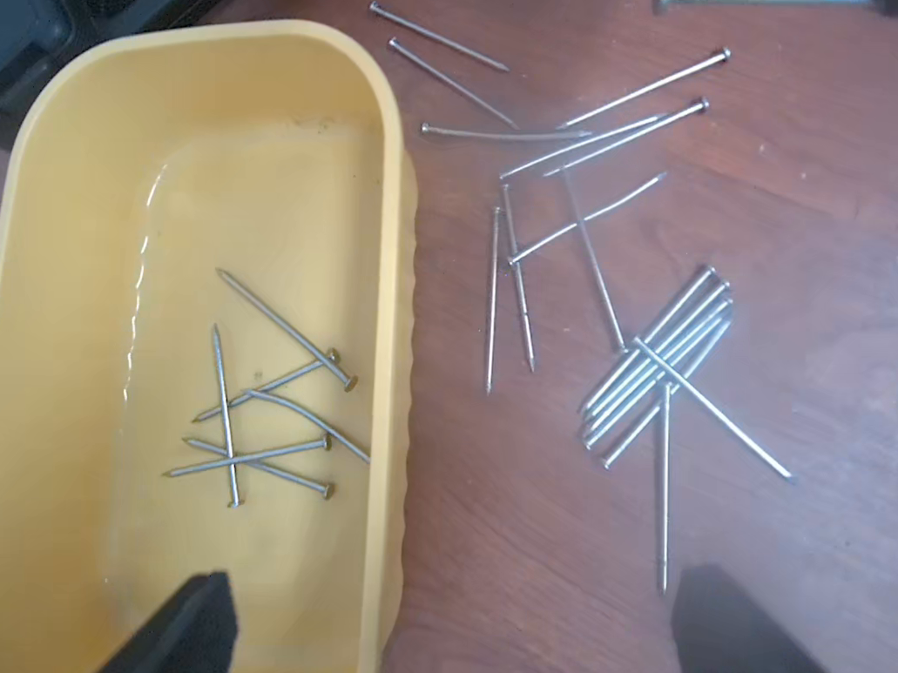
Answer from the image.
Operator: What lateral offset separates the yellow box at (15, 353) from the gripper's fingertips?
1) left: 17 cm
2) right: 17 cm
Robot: 1)
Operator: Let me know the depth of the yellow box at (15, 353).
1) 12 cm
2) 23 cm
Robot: 2)
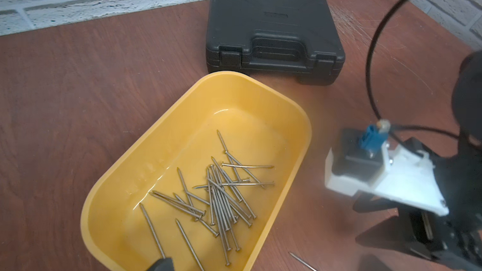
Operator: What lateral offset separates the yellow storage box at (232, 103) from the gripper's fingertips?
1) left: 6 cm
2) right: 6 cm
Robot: 1)
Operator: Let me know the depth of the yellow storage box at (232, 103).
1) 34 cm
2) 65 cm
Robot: 1)
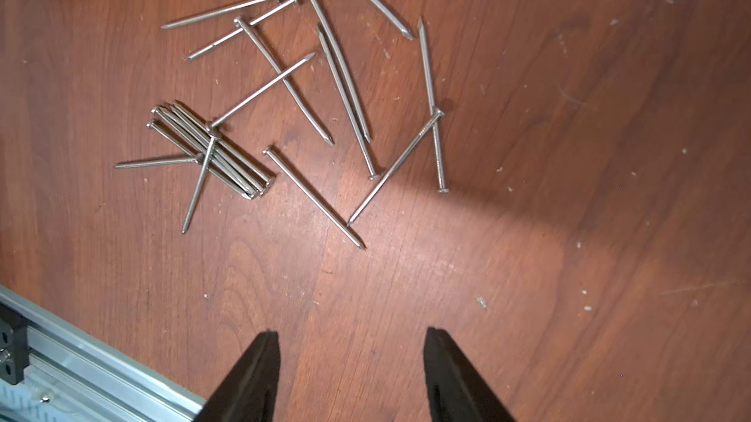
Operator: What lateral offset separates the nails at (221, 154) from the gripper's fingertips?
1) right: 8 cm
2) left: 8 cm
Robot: 2)
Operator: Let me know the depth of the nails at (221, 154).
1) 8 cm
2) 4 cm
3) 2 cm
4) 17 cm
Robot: 4)
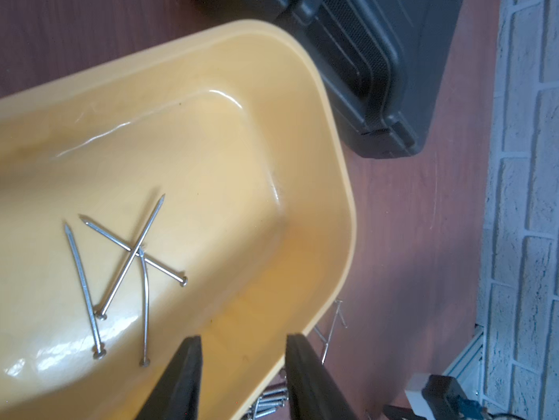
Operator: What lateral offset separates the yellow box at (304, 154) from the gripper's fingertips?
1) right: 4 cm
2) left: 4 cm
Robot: 1)
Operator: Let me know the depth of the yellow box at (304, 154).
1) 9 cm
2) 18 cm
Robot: 2)
